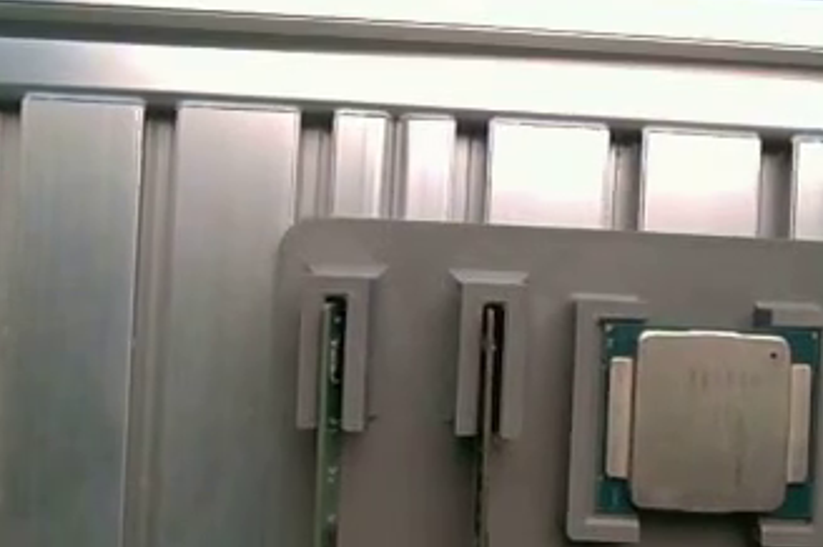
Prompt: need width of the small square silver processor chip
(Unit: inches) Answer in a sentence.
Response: I'd put it at 1.5 inches.

